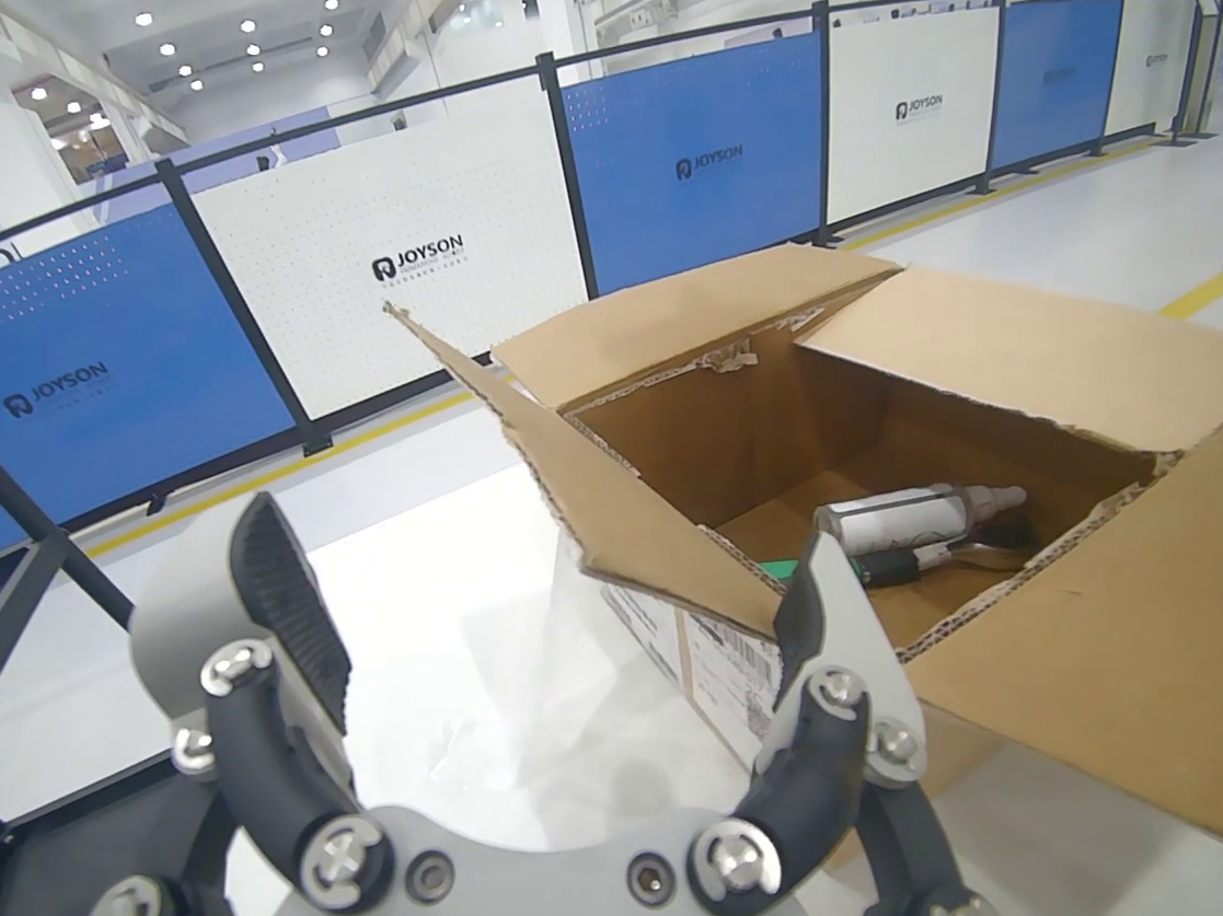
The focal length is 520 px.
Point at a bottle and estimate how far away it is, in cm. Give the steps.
Position in the image: (944, 511)
Opposite edges: (916, 488), (926, 544)
Size in pixels = √((926 − 916)² + (544 − 488)²) = 57 px
Real size ≈ 3.9 cm
Depth = focal length × real size ÷ size in pixels = 520 × 3.9 ÷ 57 = 35.6 cm
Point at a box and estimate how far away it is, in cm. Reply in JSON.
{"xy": [710, 403], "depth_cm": 37.9}
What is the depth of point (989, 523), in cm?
34.8
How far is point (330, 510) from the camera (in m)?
1.88
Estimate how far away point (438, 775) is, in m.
0.33
